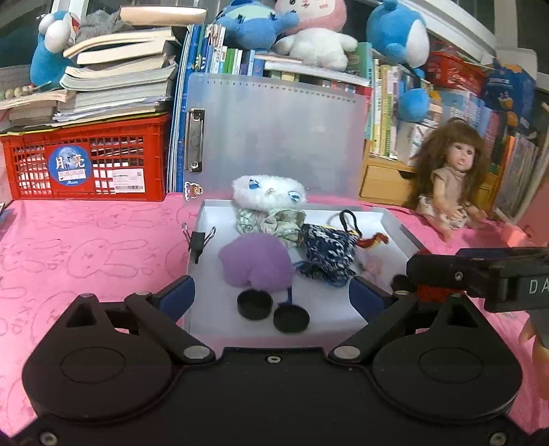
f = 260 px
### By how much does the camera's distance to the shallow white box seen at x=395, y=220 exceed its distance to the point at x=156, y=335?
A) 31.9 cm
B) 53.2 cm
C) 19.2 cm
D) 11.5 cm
A

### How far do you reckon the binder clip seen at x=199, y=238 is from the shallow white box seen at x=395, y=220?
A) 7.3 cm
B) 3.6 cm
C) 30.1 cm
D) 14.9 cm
C

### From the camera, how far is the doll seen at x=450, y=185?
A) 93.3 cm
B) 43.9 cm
B

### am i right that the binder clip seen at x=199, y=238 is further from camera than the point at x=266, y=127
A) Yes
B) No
B

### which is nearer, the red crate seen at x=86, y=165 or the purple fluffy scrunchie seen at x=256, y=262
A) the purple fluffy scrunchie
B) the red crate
A

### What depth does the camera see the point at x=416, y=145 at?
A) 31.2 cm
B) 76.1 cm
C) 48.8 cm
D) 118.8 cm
C

